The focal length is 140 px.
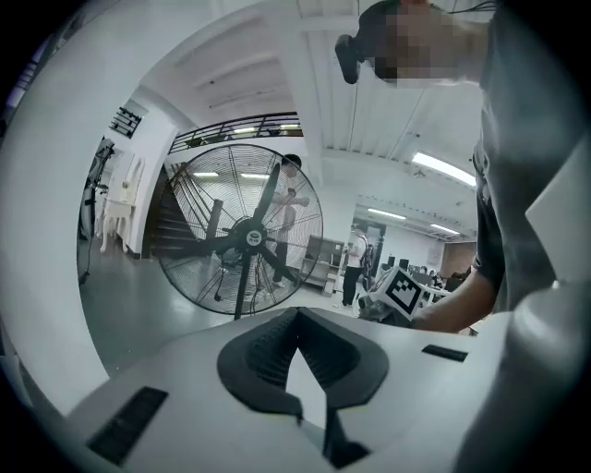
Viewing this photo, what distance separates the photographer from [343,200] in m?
3.30

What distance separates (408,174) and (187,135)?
20.871 feet

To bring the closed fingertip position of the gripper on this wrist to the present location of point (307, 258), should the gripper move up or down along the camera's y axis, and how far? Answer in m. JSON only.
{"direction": "down", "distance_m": 0.063}

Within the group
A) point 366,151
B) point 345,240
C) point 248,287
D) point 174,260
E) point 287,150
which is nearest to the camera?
point 174,260

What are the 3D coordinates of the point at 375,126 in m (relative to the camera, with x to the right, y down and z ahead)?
(1.134, -1.558, 1.473)

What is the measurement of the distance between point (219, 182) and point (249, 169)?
136 mm

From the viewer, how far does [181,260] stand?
45.7cm

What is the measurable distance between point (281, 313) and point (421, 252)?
5.50 metres

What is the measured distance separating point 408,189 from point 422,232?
2.20m

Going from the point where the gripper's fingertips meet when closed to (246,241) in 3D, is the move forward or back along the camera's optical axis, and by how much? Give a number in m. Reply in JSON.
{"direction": "forward", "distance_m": 0.448}

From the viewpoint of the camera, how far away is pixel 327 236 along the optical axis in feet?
10.94

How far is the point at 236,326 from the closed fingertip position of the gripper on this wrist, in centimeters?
5.7

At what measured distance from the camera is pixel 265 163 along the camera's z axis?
555 millimetres

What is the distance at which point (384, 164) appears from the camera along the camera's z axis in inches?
82.36

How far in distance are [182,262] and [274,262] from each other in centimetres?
40.6

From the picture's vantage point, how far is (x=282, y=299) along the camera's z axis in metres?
0.71

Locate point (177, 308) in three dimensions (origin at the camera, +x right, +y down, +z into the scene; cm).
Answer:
(-142.9, 87.3, 129.4)

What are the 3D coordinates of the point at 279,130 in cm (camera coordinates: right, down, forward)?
(-35.1, -249.1, 277.3)

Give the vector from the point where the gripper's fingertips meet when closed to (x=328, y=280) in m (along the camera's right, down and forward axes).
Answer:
(0.777, 0.954, 2.982)

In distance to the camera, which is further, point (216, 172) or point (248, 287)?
point (248, 287)

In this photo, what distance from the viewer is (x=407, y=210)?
3470mm

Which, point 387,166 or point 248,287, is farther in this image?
point 387,166

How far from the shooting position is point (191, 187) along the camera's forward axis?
440 millimetres

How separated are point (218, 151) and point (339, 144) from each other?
235.8 cm

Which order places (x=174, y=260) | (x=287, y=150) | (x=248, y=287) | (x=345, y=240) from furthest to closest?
1. (x=345, y=240)
2. (x=287, y=150)
3. (x=248, y=287)
4. (x=174, y=260)

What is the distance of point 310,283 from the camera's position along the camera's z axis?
3.33 m

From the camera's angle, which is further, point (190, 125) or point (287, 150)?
point (190, 125)
